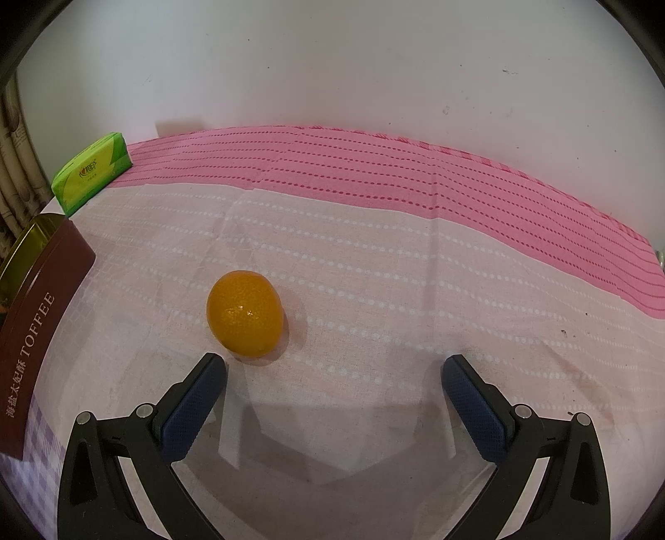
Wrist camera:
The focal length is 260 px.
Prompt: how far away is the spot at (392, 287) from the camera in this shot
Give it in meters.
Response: Depth: 0.137m.

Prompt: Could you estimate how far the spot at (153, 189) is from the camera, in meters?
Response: Looks like 0.212m.

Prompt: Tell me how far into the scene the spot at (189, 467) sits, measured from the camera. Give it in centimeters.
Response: Approximately 7.9cm.

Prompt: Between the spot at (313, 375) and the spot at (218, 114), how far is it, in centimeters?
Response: 37.0cm

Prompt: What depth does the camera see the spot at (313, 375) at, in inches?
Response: The depth is 4.3in.

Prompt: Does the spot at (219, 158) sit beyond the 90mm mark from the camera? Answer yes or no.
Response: yes

